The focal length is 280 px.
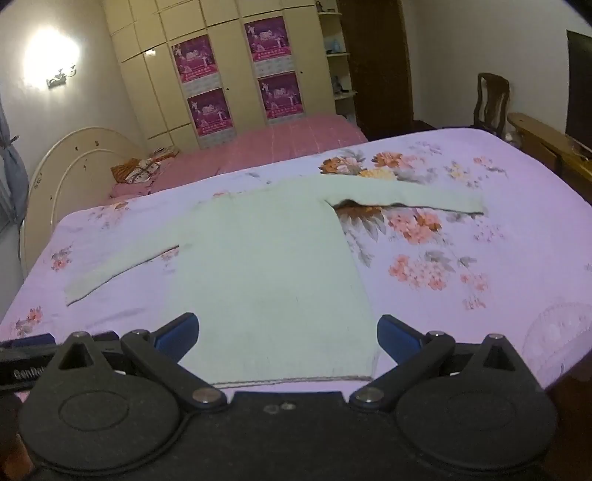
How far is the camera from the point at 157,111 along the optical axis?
235.1 centimetres

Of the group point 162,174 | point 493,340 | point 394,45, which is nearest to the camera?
point 493,340

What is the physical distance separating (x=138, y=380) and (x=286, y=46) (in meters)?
2.84

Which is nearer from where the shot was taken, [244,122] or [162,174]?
[162,174]

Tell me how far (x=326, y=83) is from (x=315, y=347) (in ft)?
9.01

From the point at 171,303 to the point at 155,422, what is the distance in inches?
18.73

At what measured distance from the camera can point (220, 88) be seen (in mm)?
2308

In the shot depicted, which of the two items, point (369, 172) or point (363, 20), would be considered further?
point (363, 20)

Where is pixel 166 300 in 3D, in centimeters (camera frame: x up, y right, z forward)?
(-9.2, -23.9, 48.2)

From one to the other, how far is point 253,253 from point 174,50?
2640 mm

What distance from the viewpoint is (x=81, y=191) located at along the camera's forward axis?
1.43 meters

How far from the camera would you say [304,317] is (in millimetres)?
389

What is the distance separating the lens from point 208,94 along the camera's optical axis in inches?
91.80

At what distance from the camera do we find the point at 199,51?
2005 millimetres

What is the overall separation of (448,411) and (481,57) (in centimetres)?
300.3

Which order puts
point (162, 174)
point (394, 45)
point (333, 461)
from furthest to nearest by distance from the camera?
point (394, 45), point (162, 174), point (333, 461)

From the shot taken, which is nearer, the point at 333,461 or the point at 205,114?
the point at 333,461

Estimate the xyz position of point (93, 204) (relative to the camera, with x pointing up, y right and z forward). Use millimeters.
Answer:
(336, -1389, 1537)

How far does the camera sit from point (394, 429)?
4.5 cm

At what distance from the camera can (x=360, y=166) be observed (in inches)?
25.33

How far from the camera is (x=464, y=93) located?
2070mm

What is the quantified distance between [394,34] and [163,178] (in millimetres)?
2758

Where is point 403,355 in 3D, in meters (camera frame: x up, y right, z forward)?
(-0.042, 0.045, 0.101)
